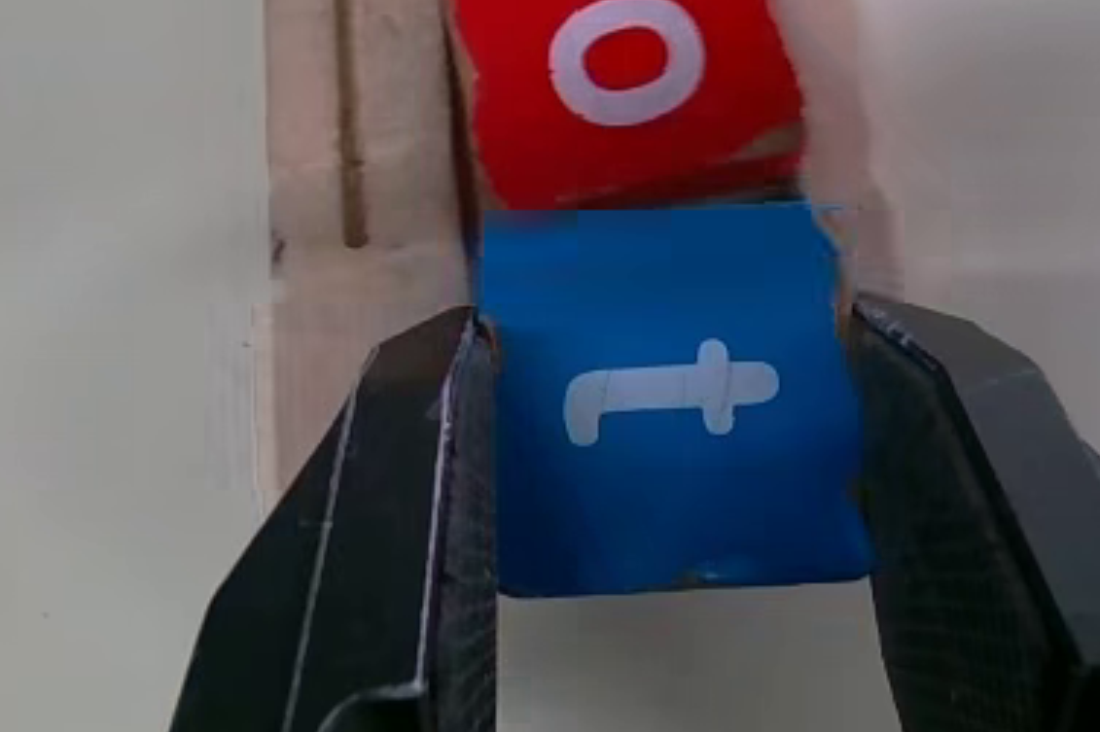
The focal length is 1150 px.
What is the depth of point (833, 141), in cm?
12.7
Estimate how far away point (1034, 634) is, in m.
0.060
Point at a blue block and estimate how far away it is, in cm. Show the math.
Position in the image: (678, 400)
Opposite edges: (659, 210), (687, 585)
Apparent size = √((687 − 659)² + (585 − 210)²) = 376 px
Actual size ≈ 3.2 cm
Distance = focal length × actual size / apparent size = 1150 × 3.2 / 376 = 9.8 cm
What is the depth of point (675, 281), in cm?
9.7
